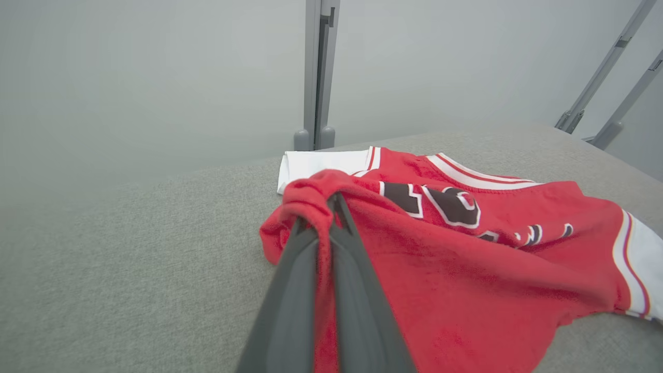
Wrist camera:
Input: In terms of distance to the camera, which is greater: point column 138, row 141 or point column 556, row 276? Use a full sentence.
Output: Checking point column 138, row 141 against point column 556, row 276, the farther from the camera turns out to be point column 138, row 141.
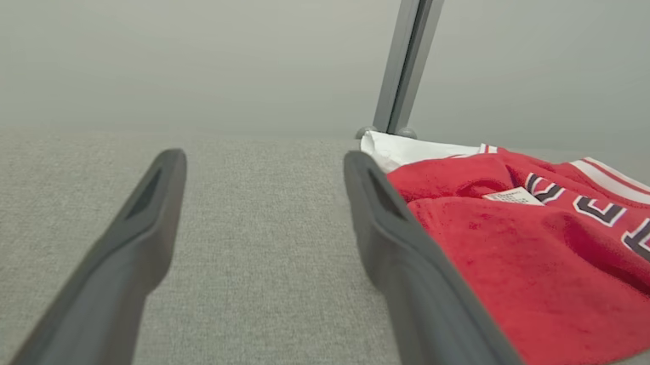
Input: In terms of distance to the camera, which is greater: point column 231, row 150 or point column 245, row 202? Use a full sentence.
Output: Checking point column 231, row 150 against point column 245, row 202, the farther from the camera turns out to be point column 231, row 150.
